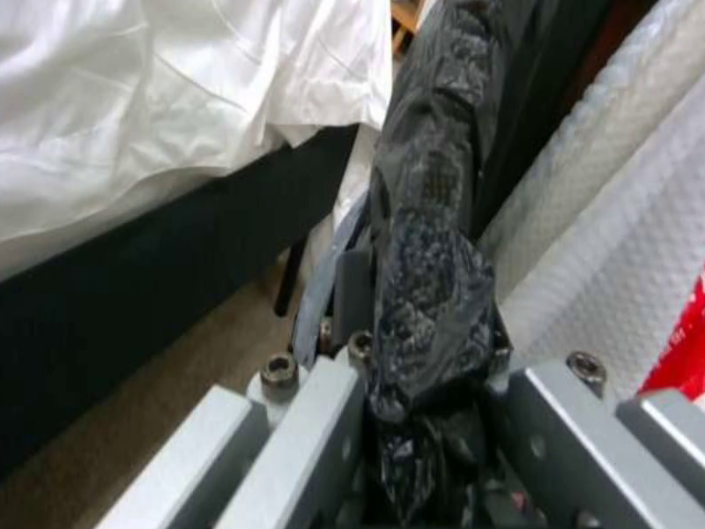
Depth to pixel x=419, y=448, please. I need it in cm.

Pixel x=419, y=448 sits about 8 centimetres away.

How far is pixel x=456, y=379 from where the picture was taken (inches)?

Estimated at 3 inches.

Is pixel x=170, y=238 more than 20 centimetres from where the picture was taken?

yes

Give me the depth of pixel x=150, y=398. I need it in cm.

65 centimetres from the camera.

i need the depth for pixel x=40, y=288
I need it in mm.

About 322 millimetres.

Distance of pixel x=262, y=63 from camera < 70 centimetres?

yes

